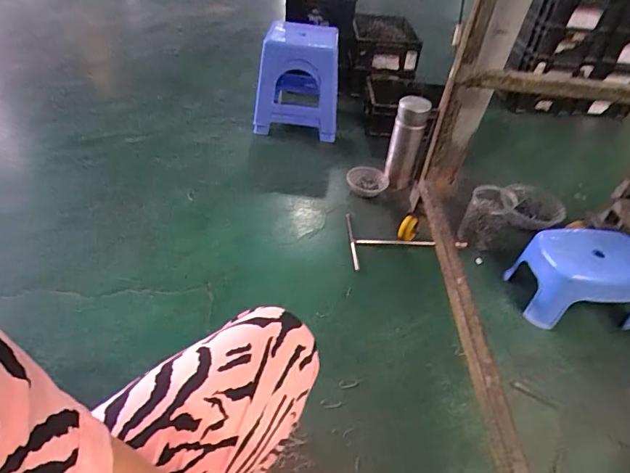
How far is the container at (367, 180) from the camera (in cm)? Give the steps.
Opposite edges: (346, 181), (389, 181)
Physical size ≈ 12.0 cm
Size in pixels = 389 − 346 = 43 px
Focal length ≈ 430 px
Distance = focal length × physical size / size in pixels = 430 × 12.0 / 43 = 120.0 cm
